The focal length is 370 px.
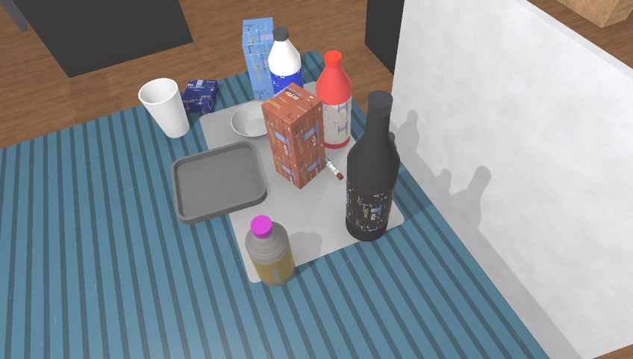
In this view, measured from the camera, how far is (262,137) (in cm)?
80.5

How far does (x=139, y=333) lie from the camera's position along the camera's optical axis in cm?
59.5

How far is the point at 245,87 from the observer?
0.930 meters

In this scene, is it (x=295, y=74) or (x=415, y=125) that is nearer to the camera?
(x=295, y=74)

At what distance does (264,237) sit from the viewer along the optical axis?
1.709 feet

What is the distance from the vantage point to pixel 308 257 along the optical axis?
0.655m

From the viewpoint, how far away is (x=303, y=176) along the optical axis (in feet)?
2.361

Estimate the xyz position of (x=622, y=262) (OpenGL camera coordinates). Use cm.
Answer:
(56.5, -15.4, -69.0)

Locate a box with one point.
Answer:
[200, 96]

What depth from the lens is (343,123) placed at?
74.3cm

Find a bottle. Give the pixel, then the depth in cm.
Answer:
[335, 101], 68.8 cm

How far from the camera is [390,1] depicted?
1.885m

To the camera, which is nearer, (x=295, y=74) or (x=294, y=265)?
(x=294, y=265)

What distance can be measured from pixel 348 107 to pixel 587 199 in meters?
0.486

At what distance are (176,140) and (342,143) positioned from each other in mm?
372

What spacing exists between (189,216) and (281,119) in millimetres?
272

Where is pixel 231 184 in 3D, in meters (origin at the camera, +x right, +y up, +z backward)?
(-0.171, -0.010, -0.753)

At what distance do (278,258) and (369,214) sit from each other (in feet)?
0.517

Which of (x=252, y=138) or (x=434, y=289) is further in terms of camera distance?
(x=252, y=138)
